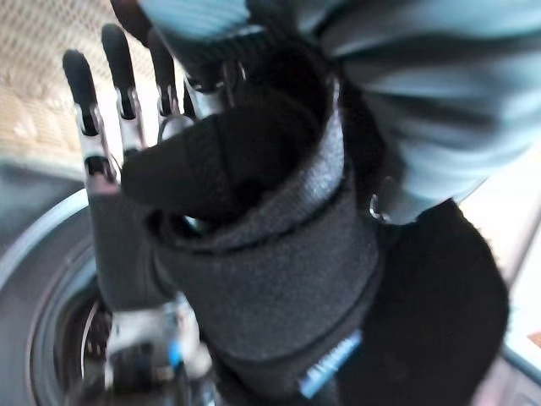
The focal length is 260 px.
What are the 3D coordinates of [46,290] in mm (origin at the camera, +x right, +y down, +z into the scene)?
(-281, 88, 324)

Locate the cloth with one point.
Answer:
(254, 220)

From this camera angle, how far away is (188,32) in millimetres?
63

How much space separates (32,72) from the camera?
0.779 ft

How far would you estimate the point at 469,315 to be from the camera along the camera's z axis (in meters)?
0.083

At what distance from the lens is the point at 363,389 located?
8.4cm

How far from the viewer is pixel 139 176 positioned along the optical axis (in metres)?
0.064

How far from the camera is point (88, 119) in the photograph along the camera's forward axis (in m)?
0.174

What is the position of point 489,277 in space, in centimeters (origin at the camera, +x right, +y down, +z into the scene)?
(6.6, 1.8, 8.2)

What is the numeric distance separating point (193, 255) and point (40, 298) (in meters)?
0.380

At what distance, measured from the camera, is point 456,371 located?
0.078m

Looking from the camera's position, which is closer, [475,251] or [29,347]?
[475,251]

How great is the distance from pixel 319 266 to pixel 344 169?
2.6 cm

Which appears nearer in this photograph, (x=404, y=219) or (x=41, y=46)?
(x=404, y=219)

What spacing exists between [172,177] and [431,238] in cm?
8.7

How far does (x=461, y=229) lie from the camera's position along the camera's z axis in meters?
0.090

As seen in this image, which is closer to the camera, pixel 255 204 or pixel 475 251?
pixel 255 204

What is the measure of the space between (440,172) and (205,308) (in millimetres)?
67
